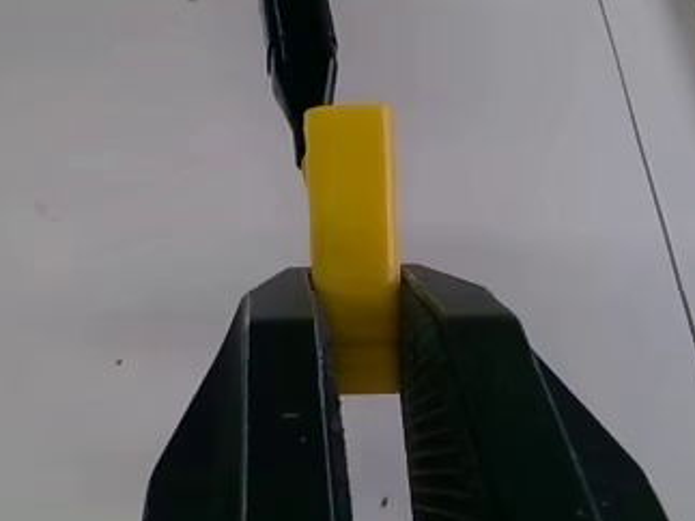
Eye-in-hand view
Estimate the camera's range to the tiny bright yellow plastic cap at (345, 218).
9.6 centimeters
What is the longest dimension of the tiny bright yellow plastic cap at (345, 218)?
3.2 centimeters
